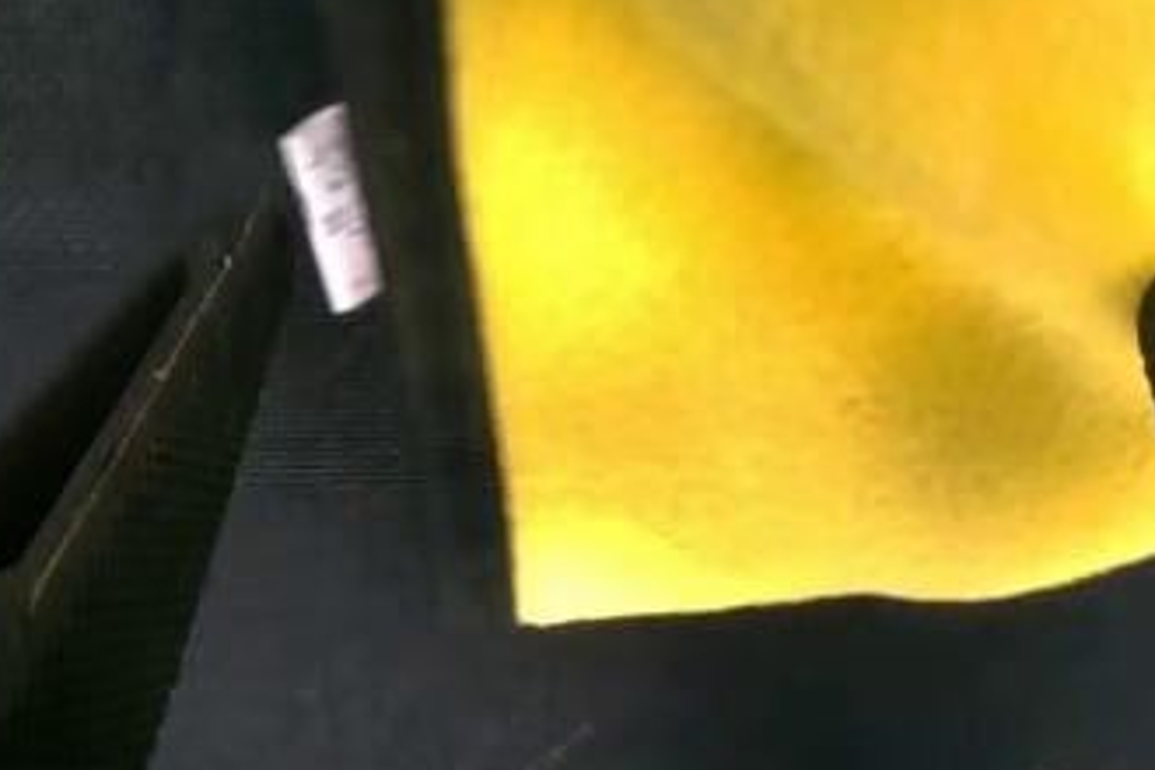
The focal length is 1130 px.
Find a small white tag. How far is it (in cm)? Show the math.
Pixel: (316, 145)
Opposite edges: (309, 115), (356, 305)
Apparent size = sqrt((356 - 309)^2 + (305 - 115)^2) = 196 px
Actual size: about 2.4 cm
Depth = focal length * actual size / apparent size = 1130 * 2.4 / 196 = 13.8 cm
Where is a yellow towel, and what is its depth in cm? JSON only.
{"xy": [960, 22], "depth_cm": 11.9}
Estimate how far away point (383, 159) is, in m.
0.13
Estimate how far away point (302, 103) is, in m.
0.13
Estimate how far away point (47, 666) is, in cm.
7.4
